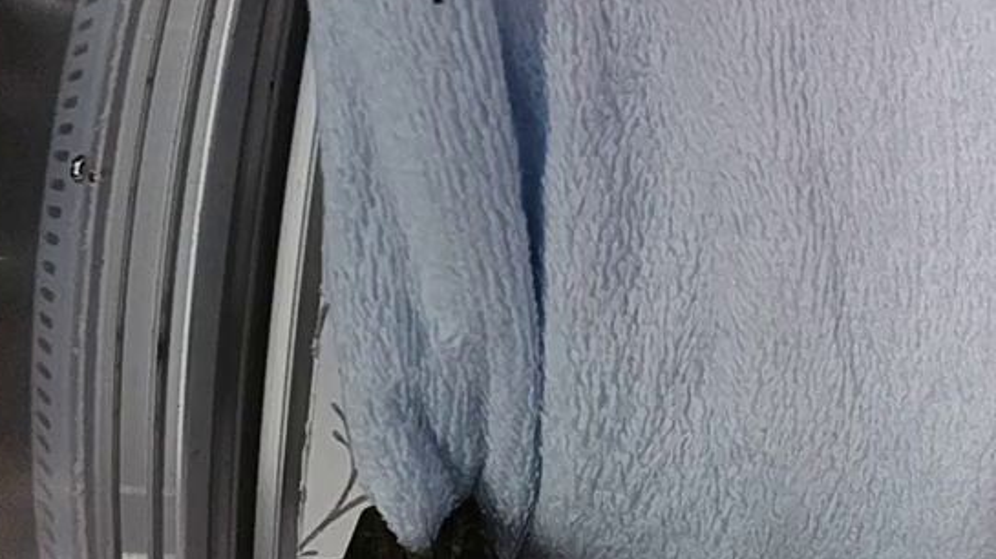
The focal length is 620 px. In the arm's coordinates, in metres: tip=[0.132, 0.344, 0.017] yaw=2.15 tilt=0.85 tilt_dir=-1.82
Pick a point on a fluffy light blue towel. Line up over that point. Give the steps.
Fluffy light blue towel: at (660, 132)
Where the gripper would land: (423, 529)
Offset right in the picture ≈ 0.041 m
Offset up in the picture ≈ 0.058 m
Picture right, in the arm's axes = (cos(yaw), sin(yaw)) = (cos(2.15), sin(2.15)) = (-0.547, 0.837)
Picture up, in the arm's axes = (-sin(yaw), cos(yaw)) = (-0.837, -0.547)
Move = offset right * picture right + offset up * picture up = 0.041 * (-0.547, 0.837) + 0.058 * (-0.837, -0.547) = (-0.071, 0.003) m
Target = tip + move = (0.132, 0.344) + (-0.071, 0.003) = (0.061, 0.347) m
Distance to move = sqrt((-0.071)^2 + 0.003^2) = 0.071 m
Lined up to begin with (within 0.02 m)? 0.071 >= 0.02, so no
